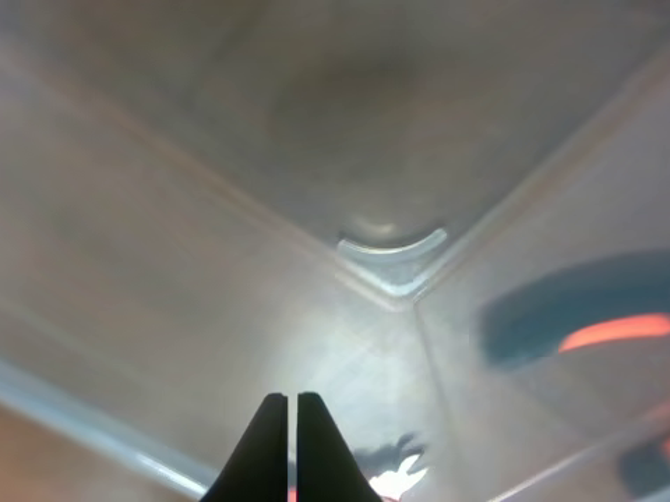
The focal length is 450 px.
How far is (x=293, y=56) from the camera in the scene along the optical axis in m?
0.141

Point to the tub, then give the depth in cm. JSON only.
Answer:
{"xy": [391, 254], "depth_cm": 17.6}

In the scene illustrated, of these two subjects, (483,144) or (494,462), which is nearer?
(483,144)

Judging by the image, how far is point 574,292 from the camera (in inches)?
7.20

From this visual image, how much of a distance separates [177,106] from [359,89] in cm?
6.1

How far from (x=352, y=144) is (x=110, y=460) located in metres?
0.219

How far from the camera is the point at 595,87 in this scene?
0.483 ft

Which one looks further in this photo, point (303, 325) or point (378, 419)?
point (378, 419)

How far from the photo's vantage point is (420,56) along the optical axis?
0.466ft

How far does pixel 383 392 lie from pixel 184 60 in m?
0.160

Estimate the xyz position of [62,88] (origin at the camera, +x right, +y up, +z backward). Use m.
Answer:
(-0.093, 0.056, -0.145)

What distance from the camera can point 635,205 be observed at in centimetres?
16.6

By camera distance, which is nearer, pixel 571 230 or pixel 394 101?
pixel 394 101

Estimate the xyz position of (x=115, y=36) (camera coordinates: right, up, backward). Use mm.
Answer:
(-70, 69, -137)

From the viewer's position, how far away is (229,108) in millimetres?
149

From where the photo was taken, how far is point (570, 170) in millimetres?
160

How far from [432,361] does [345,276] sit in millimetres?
57

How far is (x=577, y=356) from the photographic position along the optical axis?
19.8 cm
